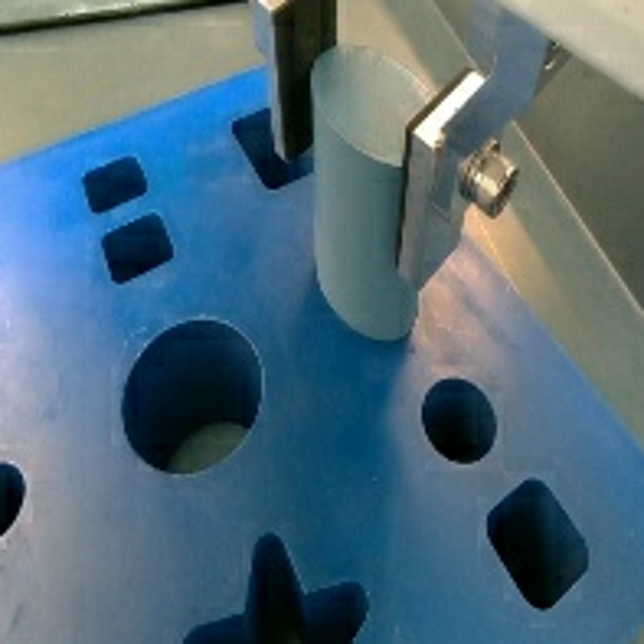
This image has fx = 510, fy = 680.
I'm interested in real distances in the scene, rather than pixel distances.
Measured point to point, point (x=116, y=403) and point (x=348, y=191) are 0.088m apart.
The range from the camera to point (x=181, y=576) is 0.137m.
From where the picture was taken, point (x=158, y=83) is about 0.339m away.
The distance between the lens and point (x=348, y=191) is 0.138m.
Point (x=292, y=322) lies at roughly 0.177m from the camera.
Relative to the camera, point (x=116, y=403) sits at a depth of 0.162m.
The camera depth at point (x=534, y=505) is 0.152m.
